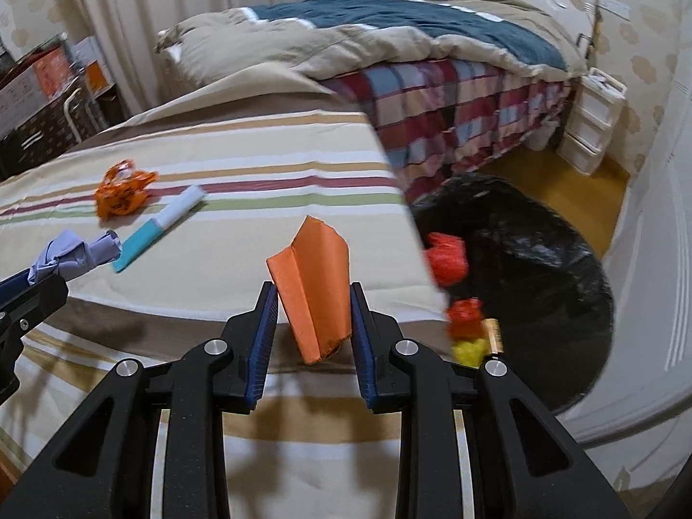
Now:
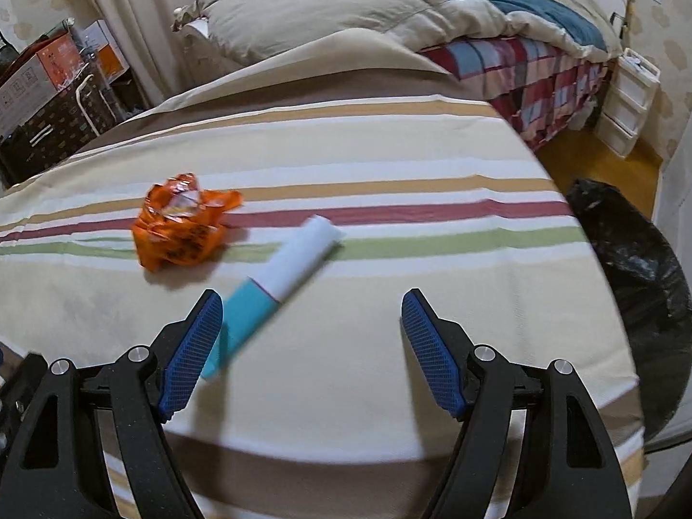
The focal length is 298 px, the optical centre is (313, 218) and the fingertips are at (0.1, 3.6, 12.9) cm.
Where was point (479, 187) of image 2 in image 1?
[311, 168]
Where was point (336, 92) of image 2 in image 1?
[249, 110]
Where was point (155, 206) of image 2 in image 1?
[108, 179]
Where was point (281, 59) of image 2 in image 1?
[210, 88]
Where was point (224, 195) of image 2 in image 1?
[147, 173]
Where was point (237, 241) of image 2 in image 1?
[154, 202]
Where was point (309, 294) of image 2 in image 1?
[180, 229]
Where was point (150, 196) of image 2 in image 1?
[107, 173]
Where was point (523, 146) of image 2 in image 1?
[374, 142]
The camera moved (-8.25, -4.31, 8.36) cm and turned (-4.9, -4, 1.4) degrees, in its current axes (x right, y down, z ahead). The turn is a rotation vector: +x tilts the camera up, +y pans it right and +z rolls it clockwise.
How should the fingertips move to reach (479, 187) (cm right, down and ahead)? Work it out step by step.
Same point in image 1: (311, 168)
Lens distortion: too large to triangulate
Estimated depth ≈ 15.5 cm
Right of the camera ≈ 9.8 cm
Down from the camera ≈ -1.8 cm
Offset = (right, down, depth) - fingertips = (9.8, -1.8, 15.5) - (0.1, 3.6, 12.9) = (9.7, -5.4, 2.6) cm
Between the fingers? no
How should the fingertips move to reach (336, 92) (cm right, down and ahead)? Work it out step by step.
Same point in image 1: (249, 110)
Lens distortion: too large to triangulate
Estimated depth ≈ 23.9 cm
Right of the camera ≈ 2.0 cm
Down from the camera ≈ -10.8 cm
Offset = (right, down, depth) - fingertips = (2.0, -10.8, 23.9) - (0.1, 3.6, 12.9) = (1.9, -14.4, 11.0) cm
Between the fingers? no
